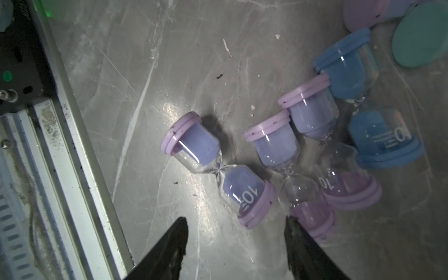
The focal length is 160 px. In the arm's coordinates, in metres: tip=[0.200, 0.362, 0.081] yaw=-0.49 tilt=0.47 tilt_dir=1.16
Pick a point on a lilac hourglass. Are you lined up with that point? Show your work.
Lilac hourglass: pixel (218, 169)
Where the gripper would land: (235, 203)
Error right in the picture ≈ -0.018 m
Error up in the picture ≈ 0.020 m
Picture right, in the arm's axes = (cos(yaw), sin(yaw)) = (cos(-0.49), sin(-0.49)) = (0.882, -0.471)
Picture up, in the arm's axes = (-sin(yaw), cos(yaw)) = (0.471, 0.882)
Move = error right × picture right + error up × picture up = -0.018 × (0.882, -0.471) + 0.020 × (0.471, 0.882) = (-0.006, 0.026) m
New position = tip + move = (0.200, 0.362) + (-0.006, 0.026) = (0.194, 0.388) m
Length of the move = √((-0.006)² + 0.026²) = 0.027 m
Lined up (within 0.02 m)? 0.027 ≥ 0.02, so no
